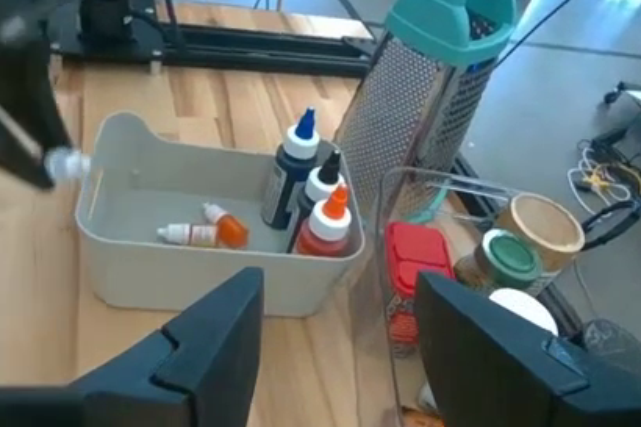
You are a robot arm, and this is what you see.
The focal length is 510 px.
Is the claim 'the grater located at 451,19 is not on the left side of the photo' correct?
yes
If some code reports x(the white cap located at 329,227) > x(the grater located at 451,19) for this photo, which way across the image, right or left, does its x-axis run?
left
